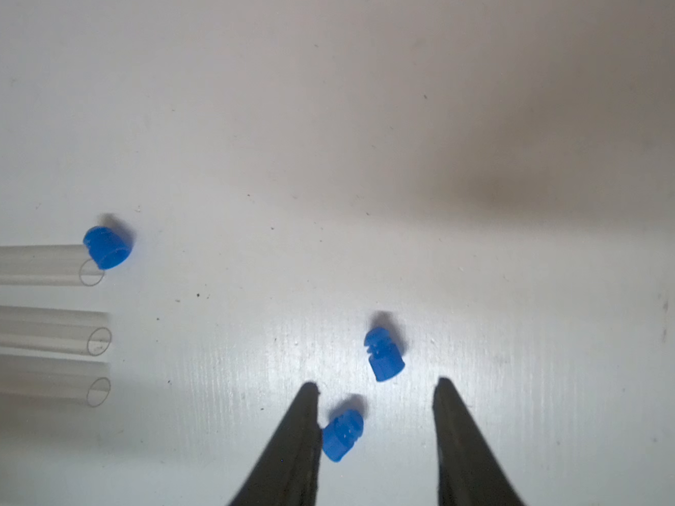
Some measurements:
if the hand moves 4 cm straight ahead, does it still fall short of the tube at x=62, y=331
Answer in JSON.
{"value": true}

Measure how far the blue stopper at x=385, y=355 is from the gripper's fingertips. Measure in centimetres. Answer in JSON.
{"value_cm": 7.3}

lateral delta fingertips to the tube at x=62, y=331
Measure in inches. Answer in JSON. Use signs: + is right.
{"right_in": -7.5}

